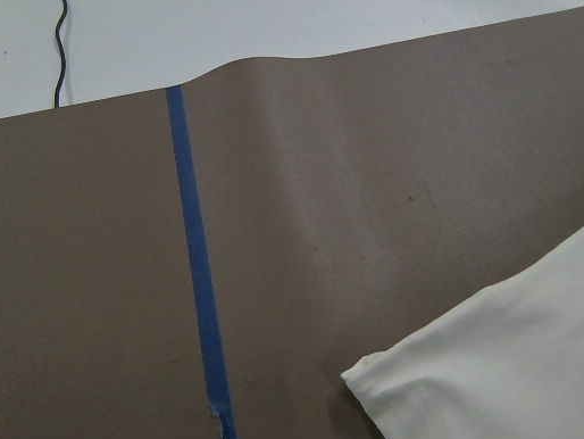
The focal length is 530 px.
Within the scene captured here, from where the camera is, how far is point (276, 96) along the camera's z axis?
1.094ft

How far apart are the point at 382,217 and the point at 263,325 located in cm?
8.7

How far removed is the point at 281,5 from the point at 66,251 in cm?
34.5

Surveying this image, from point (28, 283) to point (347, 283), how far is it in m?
0.167

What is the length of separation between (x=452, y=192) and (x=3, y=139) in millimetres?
272

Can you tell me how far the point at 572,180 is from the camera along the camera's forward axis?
296 millimetres

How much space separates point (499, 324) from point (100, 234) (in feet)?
0.702

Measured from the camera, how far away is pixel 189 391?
0.829ft

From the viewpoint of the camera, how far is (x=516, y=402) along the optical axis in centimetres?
24.2

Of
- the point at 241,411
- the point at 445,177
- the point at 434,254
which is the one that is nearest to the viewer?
the point at 241,411

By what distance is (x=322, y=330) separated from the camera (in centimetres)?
26.3

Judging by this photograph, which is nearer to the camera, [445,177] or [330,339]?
[330,339]

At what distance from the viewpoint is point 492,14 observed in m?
0.498

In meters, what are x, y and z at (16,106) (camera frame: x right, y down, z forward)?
(-0.245, -0.101, 0.472)

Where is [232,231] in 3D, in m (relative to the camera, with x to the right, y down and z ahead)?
(-0.033, 0.006, 0.291)

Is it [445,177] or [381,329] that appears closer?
[381,329]

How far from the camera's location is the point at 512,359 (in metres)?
0.251

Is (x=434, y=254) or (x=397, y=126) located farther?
(x=397, y=126)

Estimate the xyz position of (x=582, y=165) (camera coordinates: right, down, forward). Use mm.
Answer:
(167, -31, 300)

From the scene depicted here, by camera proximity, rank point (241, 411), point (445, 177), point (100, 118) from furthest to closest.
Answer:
1. point (100, 118)
2. point (445, 177)
3. point (241, 411)

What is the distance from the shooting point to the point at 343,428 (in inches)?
9.55

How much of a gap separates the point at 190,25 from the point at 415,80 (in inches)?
10.63

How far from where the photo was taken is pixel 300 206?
0.970ft
